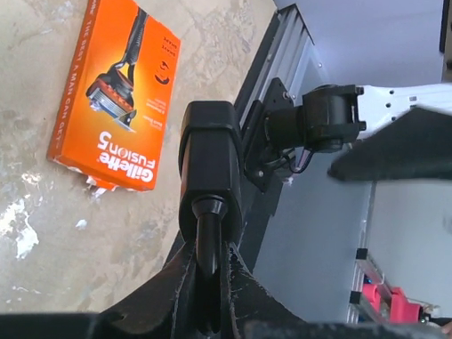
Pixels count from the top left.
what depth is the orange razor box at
12.2 inches
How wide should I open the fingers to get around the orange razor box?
4.0 inches
